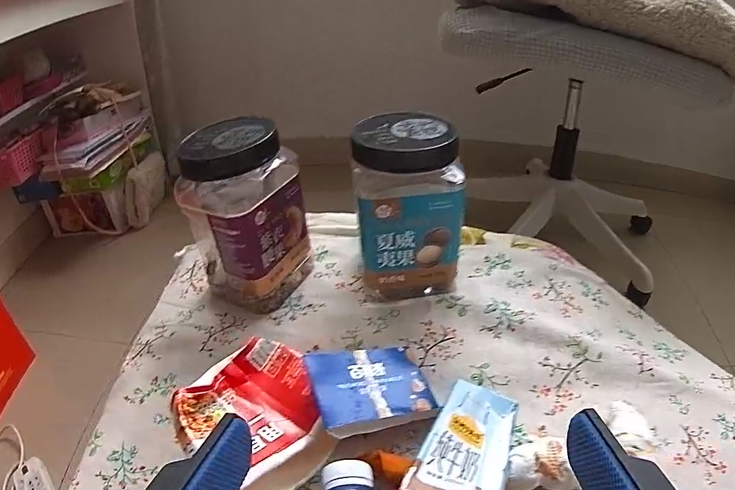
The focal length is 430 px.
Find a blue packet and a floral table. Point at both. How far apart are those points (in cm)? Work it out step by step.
Blue packet: pixel (368, 388), depth ≈ 29.2 cm
Floral table: pixel (665, 372), depth ≈ 34.9 cm
Gap across the image ≈ 26.5 cm
Depth gap = 34.9 − 29.2 = 5.7 cm
Total distance = √(gap across the image² + depth gap²) = √(26.5² + 5.7²) = 27.1 cm
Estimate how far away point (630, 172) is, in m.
1.218
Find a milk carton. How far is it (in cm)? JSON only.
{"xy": [463, 455], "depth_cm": 25.6}
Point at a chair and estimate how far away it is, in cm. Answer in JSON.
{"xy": [572, 41], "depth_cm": 47.9}
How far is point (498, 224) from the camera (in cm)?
100.2
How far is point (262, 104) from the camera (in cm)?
114.1
